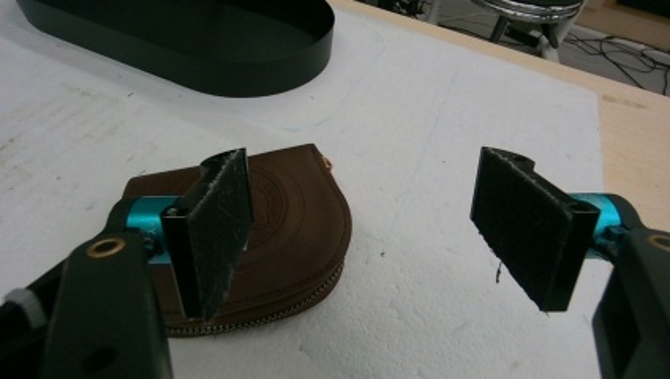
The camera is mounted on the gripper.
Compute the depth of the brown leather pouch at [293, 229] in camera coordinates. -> 6.0 inches
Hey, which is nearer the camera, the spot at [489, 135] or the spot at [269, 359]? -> the spot at [269, 359]
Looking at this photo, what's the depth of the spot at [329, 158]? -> 8.9 inches
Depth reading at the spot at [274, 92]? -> 10.3 inches
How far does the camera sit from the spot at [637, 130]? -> 11.1 inches
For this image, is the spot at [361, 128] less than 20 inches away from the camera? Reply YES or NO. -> YES
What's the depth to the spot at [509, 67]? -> 12.9 inches
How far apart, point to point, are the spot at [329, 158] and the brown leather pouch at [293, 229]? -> 3.3 inches
